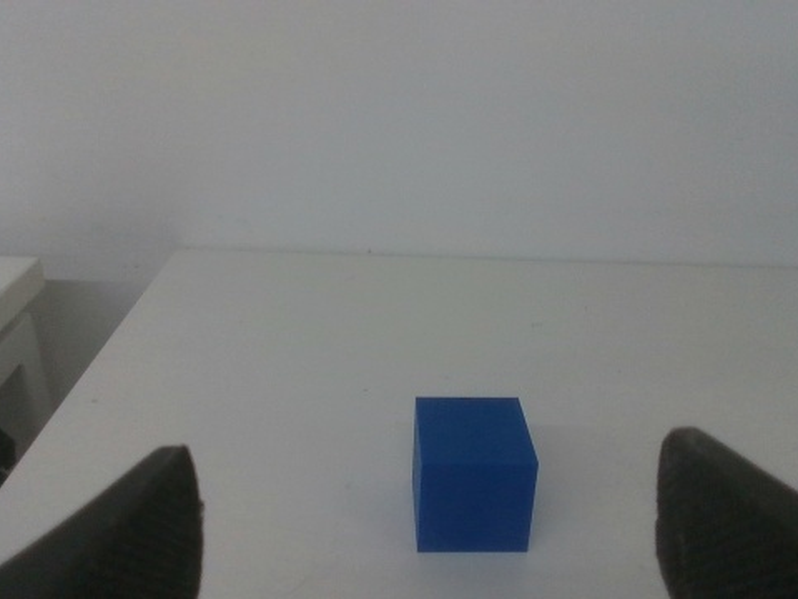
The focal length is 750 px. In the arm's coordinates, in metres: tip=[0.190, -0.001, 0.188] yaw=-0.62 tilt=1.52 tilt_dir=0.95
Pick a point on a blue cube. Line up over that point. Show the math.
Blue cube: pixel (472, 471)
Spot straight below the gripper: below the picture
Gap right in the picture ≈ 0.026 m
Gap up in the picture ≈ 0.163 m
Picture right, in the arm's axes = (cos(yaw), sin(yaw)) = (cos(-0.62), sin(-0.62)) = (0.814, -0.581)
Picture up, in the arm's axes = (-sin(yaw), cos(yaw)) = (0.581, 0.814)
Move = gap right × picture right + gap up × picture up = 0.026 × (0.814, -0.581) + 0.163 × (0.581, 0.814) = (0.116, 0.118) m
Goal = tip + move = (0.190, -0.001) + (0.116, 0.118) = (0.306, 0.117) m
Distance to move = √(0.116² + 0.118²) = 0.165 m
Lined up already (within 0.02 m)? 0.165 ≥ 0.02, so no
